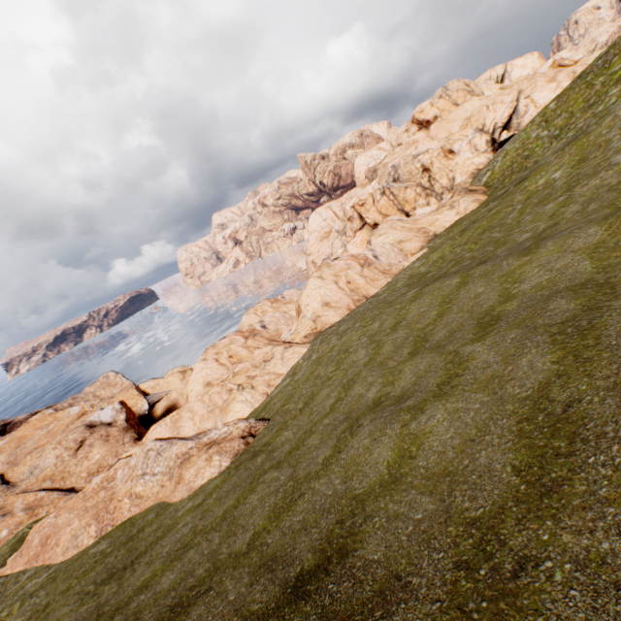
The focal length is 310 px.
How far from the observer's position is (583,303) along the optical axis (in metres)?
8.44

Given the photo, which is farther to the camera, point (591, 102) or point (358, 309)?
point (591, 102)

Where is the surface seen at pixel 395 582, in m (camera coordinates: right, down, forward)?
(1.26, 4.04, 4.61)

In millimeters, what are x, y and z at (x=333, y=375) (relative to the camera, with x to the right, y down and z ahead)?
(1343, 3856, 18281)

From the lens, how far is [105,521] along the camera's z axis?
17.2 metres

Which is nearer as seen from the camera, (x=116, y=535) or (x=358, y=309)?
(x=116, y=535)

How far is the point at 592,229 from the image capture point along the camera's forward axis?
12.5 m

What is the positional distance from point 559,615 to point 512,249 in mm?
18084

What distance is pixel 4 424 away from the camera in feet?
256

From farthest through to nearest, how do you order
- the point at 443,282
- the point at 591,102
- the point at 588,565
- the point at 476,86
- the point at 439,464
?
the point at 476,86 → the point at 591,102 → the point at 443,282 → the point at 439,464 → the point at 588,565

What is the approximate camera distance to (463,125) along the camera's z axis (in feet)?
214

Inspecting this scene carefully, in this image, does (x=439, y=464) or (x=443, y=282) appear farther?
(x=443, y=282)

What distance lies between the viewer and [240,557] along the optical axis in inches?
310

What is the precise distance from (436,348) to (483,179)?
5163cm

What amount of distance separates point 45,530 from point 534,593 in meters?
27.4

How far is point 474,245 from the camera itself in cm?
2505

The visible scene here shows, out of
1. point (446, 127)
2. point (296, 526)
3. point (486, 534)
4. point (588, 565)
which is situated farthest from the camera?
point (446, 127)

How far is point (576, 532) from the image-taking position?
3592 mm

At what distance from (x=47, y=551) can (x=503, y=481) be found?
25077 mm

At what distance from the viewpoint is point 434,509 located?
551 cm

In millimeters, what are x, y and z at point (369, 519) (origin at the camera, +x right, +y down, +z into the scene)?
(1210, 4312, 6402)

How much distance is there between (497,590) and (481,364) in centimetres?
606

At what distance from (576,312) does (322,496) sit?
8308mm
